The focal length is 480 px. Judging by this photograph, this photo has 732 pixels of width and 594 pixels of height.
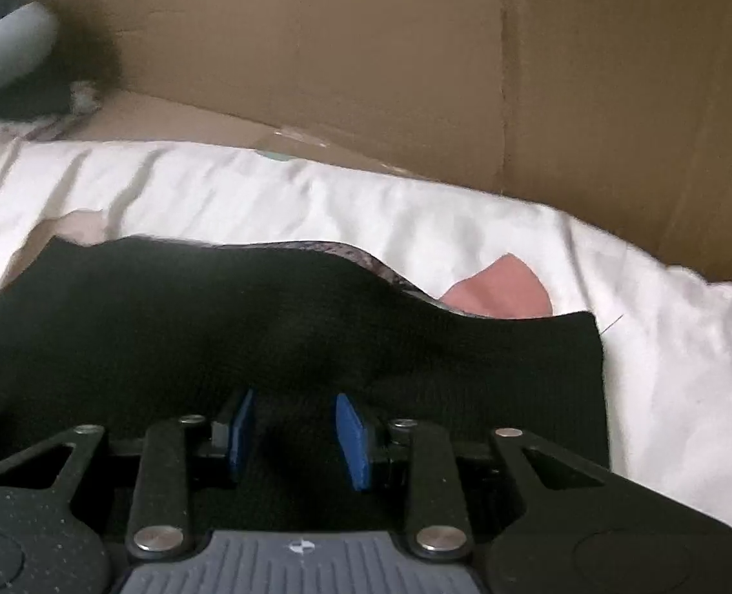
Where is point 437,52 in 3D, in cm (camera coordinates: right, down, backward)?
(4.9, -15.4, -27.7)

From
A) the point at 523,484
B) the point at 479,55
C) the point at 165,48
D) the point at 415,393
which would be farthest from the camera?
the point at 165,48

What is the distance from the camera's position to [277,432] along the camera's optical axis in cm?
15.1

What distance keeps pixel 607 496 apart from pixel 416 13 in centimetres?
29.0

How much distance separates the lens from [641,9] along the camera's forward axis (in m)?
0.171

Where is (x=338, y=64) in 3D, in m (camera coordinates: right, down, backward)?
(-0.017, -0.175, -0.335)

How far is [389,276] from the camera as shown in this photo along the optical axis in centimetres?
22.2

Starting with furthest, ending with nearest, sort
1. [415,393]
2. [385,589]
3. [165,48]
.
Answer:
[165,48], [415,393], [385,589]

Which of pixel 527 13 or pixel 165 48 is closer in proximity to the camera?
pixel 527 13

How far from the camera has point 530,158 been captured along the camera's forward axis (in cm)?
28.8

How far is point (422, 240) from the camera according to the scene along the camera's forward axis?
0.280m

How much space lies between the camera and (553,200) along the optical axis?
30.0 cm

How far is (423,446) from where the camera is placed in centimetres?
8.6

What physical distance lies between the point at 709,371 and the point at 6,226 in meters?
0.487

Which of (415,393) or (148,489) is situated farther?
(415,393)

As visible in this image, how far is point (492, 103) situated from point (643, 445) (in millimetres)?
213

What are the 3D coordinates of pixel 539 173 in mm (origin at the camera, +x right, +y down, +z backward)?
(114, -78, -292)

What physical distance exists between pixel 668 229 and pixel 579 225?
0.060 m

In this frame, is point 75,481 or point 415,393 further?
point 415,393

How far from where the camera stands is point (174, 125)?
45.0 centimetres

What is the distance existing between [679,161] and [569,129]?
0.069m

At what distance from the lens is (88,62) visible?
530mm

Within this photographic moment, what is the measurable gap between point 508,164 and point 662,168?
10.5 cm
